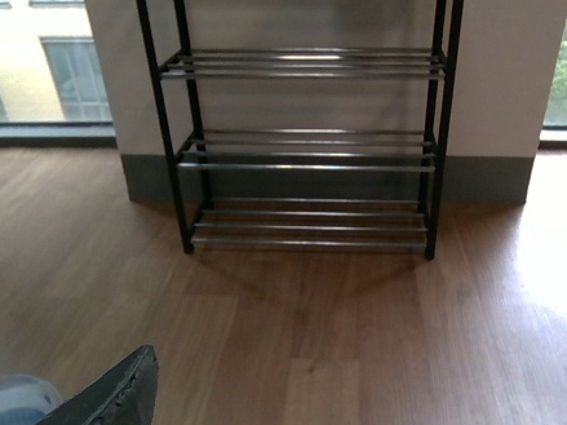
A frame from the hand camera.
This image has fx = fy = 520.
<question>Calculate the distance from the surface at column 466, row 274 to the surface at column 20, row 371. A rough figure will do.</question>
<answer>79 centimeters</answer>
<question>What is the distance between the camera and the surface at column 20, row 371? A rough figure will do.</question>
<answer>81 centimeters</answer>
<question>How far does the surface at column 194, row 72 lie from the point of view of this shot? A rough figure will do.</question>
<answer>98 centimeters</answer>
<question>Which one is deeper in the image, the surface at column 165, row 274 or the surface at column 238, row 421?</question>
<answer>the surface at column 165, row 274</answer>
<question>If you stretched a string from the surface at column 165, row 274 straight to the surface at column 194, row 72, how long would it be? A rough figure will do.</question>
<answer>39 centimeters</answer>
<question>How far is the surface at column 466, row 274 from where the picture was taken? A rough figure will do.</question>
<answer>96 centimeters</answer>
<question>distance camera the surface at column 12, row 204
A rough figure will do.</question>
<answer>135 centimeters</answer>
